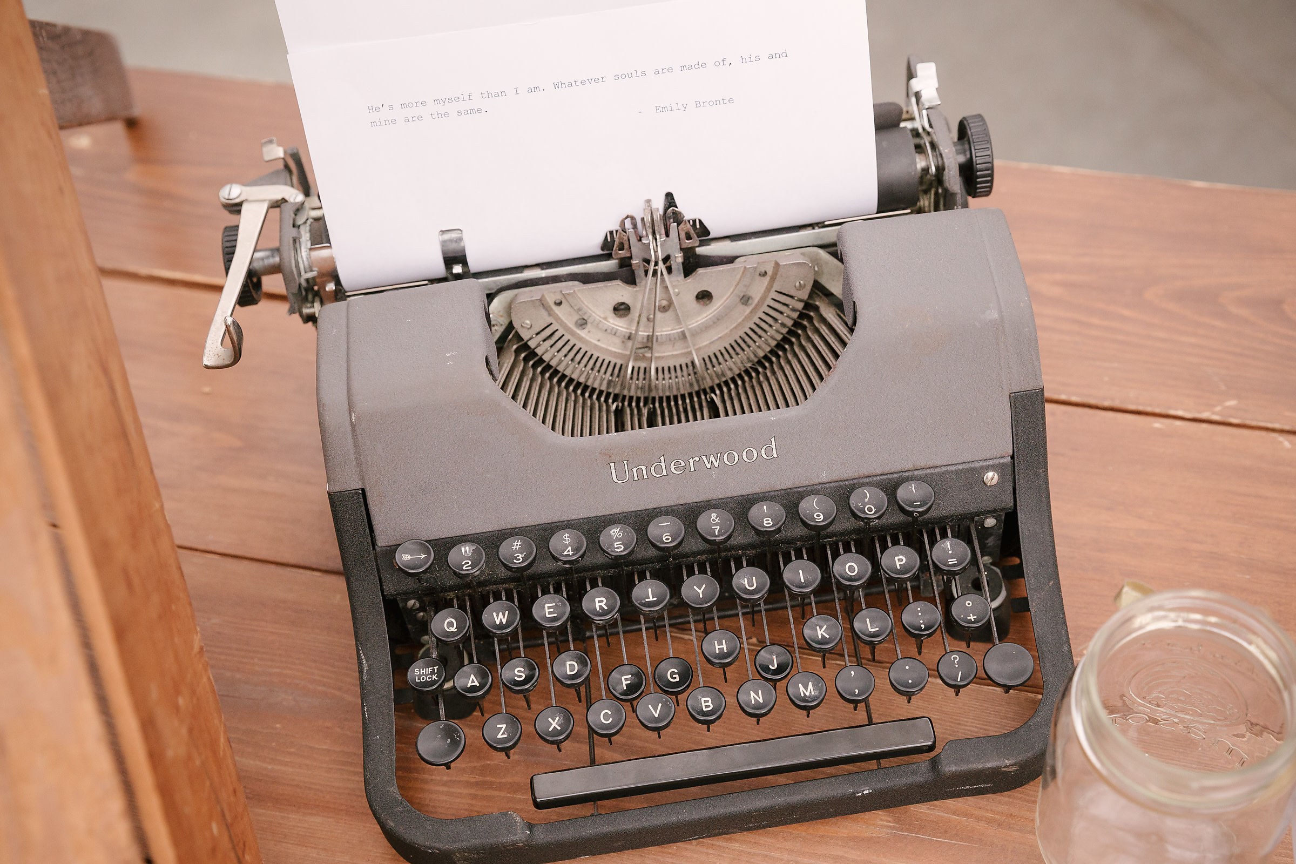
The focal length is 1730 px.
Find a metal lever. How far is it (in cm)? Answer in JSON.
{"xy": [240, 264], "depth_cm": 68.2}
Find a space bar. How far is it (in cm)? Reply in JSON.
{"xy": [730, 761], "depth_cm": 64.5}
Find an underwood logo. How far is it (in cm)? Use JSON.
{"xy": [690, 463], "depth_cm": 65.0}
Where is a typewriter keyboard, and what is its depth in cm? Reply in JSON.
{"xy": [711, 636], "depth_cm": 64.4}
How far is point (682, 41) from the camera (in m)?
0.668
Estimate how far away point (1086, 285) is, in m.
0.794
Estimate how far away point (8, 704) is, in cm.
48.1
